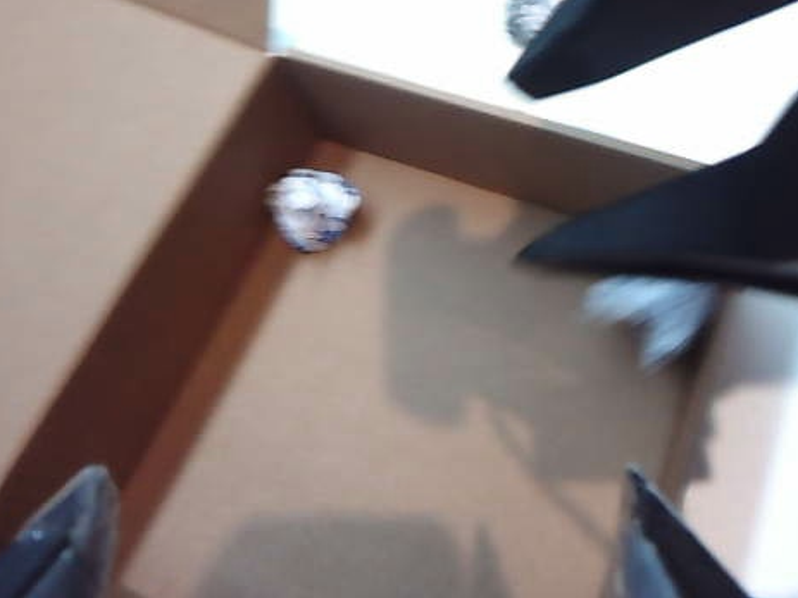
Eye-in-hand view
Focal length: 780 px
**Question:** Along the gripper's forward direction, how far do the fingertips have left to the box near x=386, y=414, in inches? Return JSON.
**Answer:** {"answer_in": 6.0}

